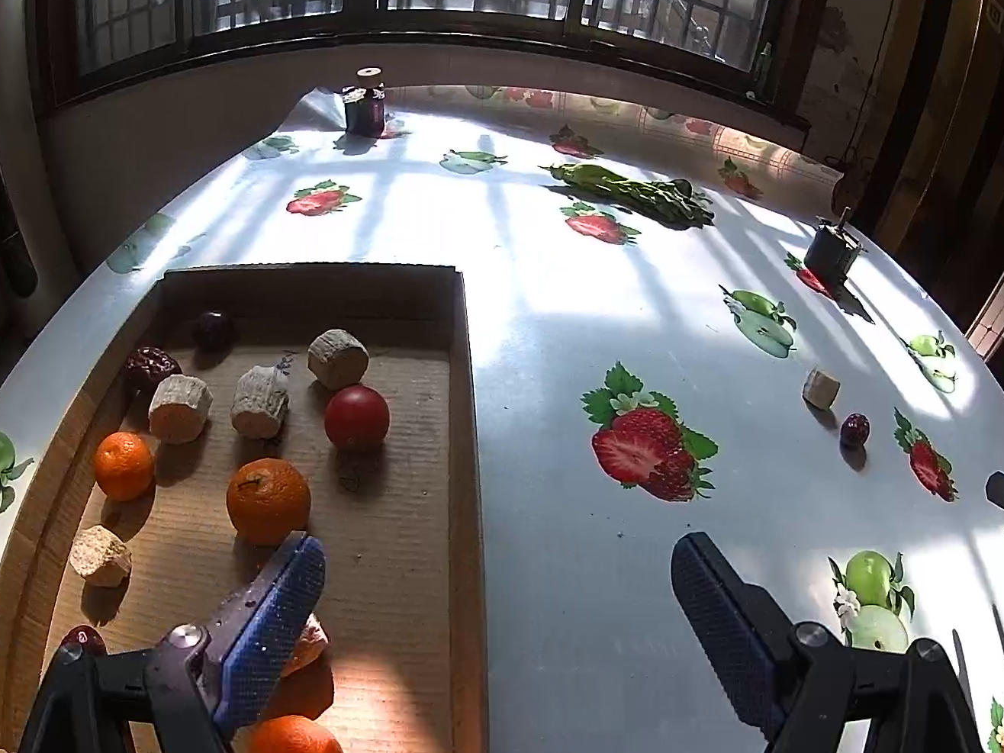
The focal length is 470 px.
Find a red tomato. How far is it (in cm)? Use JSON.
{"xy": [355, 416], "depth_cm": 19.7}
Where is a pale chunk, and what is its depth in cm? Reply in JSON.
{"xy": [181, 402], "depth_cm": 18.5}
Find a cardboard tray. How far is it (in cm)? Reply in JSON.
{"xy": [397, 687], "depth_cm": 14.4}
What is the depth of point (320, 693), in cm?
13.7
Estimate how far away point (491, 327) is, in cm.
28.7
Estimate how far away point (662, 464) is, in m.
0.231
